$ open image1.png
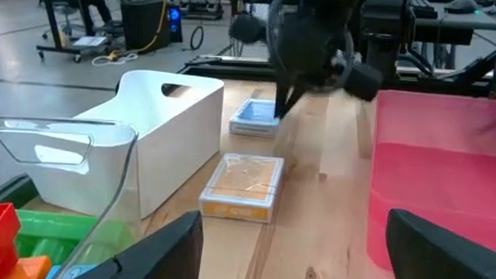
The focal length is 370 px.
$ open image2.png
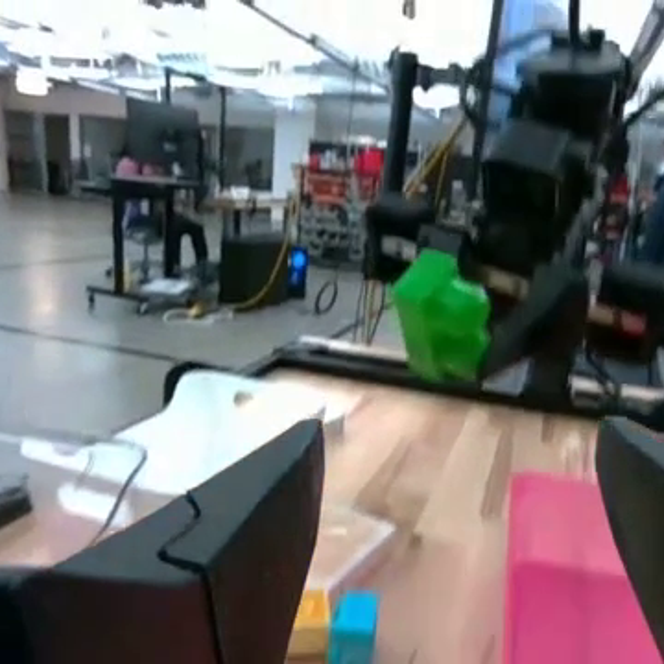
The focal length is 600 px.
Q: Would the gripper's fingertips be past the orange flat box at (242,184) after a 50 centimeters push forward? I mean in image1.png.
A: yep
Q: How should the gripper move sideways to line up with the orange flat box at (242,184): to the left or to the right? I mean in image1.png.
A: left
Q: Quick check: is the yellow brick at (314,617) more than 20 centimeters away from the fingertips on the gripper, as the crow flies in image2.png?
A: yep
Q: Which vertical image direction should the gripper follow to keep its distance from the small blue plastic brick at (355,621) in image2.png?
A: up
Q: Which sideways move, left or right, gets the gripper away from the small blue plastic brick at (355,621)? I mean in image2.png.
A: right
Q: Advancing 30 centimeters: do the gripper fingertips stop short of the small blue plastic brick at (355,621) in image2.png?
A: nope
